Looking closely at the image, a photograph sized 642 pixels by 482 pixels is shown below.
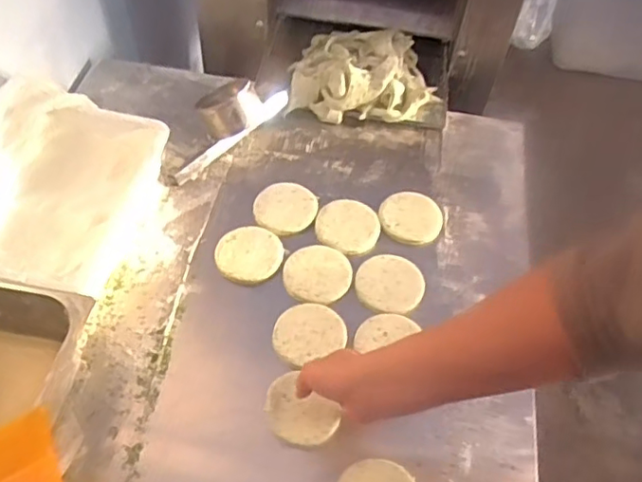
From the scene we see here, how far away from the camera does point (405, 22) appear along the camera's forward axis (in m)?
1.29

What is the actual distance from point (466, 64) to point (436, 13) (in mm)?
148

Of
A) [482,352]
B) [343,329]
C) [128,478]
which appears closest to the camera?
[482,352]

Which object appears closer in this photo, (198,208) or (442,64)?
(198,208)

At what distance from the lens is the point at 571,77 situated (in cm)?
223.5

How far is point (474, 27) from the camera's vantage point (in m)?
1.08

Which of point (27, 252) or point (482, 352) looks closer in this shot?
point (482, 352)

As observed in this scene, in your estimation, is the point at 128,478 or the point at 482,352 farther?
the point at 128,478

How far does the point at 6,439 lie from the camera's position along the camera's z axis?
0.58 meters

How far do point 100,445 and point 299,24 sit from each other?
2.930ft

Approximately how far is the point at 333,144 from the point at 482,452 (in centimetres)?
55.5

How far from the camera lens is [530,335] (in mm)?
490

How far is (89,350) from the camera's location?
763 mm

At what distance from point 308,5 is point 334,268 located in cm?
60.4

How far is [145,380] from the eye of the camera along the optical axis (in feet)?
2.50

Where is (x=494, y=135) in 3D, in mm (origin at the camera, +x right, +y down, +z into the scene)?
(308, -187, 1069)

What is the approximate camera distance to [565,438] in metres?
1.50

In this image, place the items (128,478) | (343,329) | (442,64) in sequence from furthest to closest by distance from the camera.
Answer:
(442,64)
(343,329)
(128,478)

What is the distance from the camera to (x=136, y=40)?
1.55 m

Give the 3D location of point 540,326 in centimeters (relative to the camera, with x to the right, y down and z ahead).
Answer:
(18.0, 7.1, 48.5)

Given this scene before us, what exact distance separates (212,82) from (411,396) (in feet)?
2.59

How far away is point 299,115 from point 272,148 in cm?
8.5

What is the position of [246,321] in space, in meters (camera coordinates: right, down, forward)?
(-0.104, 0.112, 0.822)
